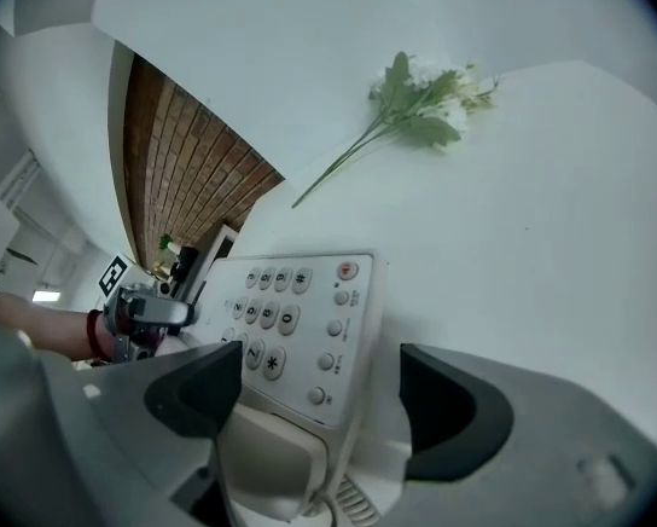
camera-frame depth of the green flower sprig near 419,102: 13.8 cm
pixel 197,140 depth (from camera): 49.0 cm
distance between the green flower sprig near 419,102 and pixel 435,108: 1.9 cm
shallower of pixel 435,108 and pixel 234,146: pixel 435,108
